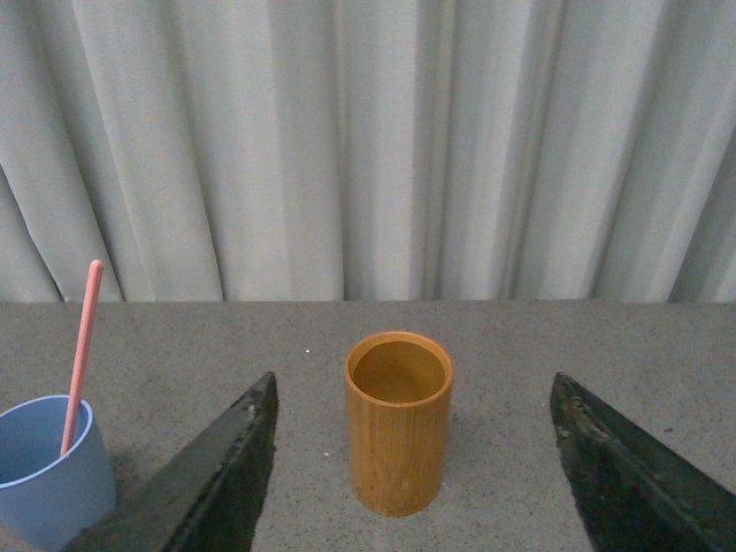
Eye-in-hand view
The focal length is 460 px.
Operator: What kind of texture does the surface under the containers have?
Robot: It is dark grey with small, light speckles.
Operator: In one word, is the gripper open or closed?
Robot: Open
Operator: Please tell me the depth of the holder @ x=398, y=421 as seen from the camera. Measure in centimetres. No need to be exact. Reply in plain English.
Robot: Close to 31 cm.
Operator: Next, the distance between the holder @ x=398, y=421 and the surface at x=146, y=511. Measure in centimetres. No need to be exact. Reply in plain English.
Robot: About 26 cm.
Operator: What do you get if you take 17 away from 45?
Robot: Taking 17 away from 45 leaves 28.
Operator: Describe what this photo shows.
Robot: Two open-topped containers, one brownish orange and one blue, stand on a dark grey surface in front of a pale grey curtain. A thin pink stick leans inside the blue one. Two dark, blurry gripper fingers reach in from the bottom corners.
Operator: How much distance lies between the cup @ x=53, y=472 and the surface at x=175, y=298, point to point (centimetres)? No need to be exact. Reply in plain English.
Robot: ~37 cm
